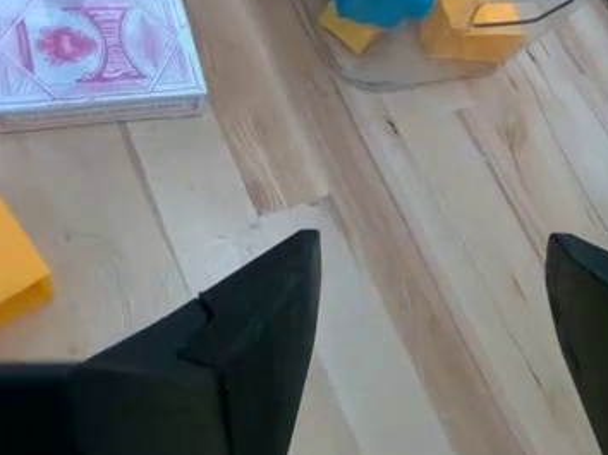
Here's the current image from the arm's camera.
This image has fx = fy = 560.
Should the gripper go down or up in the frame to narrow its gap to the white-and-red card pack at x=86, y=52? up
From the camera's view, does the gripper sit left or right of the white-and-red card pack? right
